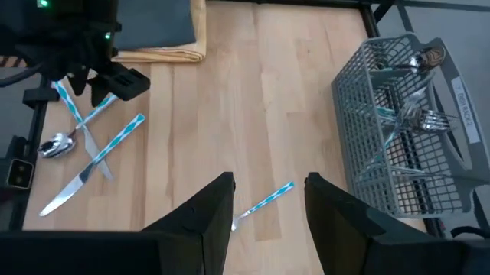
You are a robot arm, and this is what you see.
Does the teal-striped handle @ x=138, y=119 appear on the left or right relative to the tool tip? Left.
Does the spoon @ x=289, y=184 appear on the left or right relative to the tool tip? Right.
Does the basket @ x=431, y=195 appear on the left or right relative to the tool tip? Right.
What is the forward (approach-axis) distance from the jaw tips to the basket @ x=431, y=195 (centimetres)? 23.7 centimetres.
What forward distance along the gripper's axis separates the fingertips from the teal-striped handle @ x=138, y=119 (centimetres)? 36.1 centimetres.
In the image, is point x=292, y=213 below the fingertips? Yes.
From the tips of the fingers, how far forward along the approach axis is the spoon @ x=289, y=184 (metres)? 0.317 metres.
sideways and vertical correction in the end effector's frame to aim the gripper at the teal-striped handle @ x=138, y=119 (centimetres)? Left by 21.8 centimetres and down by 7.6 centimetres.
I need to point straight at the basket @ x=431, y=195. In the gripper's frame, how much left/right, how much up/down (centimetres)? Right by 28.4 centimetres and down by 16.6 centimetres.
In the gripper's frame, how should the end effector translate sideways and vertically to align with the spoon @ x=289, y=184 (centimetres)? Right by 7.2 centimetres and down by 19.2 centimetres.
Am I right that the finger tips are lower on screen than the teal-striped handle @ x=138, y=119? Yes.
